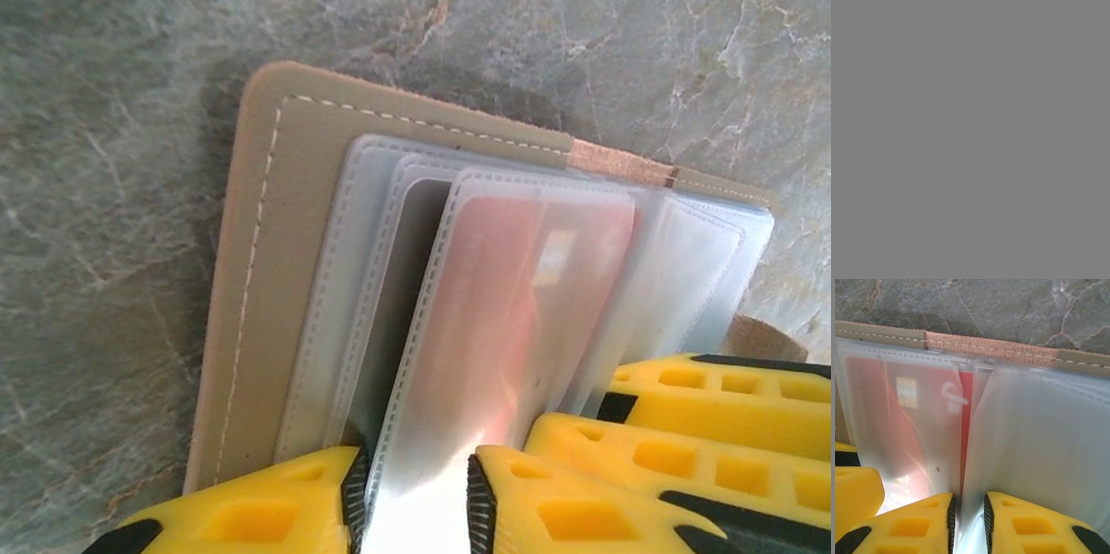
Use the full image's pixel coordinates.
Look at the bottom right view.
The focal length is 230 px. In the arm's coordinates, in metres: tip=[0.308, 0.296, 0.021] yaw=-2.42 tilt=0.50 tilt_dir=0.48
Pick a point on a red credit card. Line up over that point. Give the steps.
Red credit card: pixel (907, 395)
Spot straight below the gripper: (971, 501)
Offset right in the image: about -0.026 m
Offset up in the image: about 0.043 m
Image right, in the arm's axes = (cos(yaw), sin(yaw)) = (cos(-2.42), sin(-2.42)) = (-0.751, -0.661)
Image up, in the arm's axes = (-sin(yaw), cos(yaw)) = (0.661, -0.751)
Move = offset right * image right + offset up * image up = -0.026 * (-0.751, -0.661) + 0.043 * (0.661, -0.751) = (0.048, -0.015) m
Goal = tip + move = (0.308, 0.296) + (0.048, -0.015) = (0.356, 0.281) m
Distance to move = sqrt(0.048^2 + (-0.015)^2) = 0.050 m
Lined up before the move (within 0.02 m)? 0.050 >= 0.02, so no
